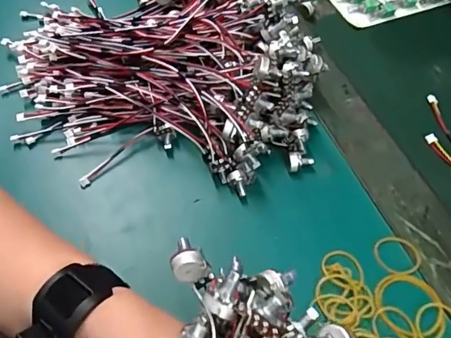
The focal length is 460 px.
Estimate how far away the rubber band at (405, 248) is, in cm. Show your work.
Edge pixels: (373, 255), (421, 255)
Real size ≈ 3.5 cm
Apparent size = 421 - 373 = 48 px
Distance from the camera = focal length · real size / apparent size = 460 · 3.5 / 48 = 33.5 cm
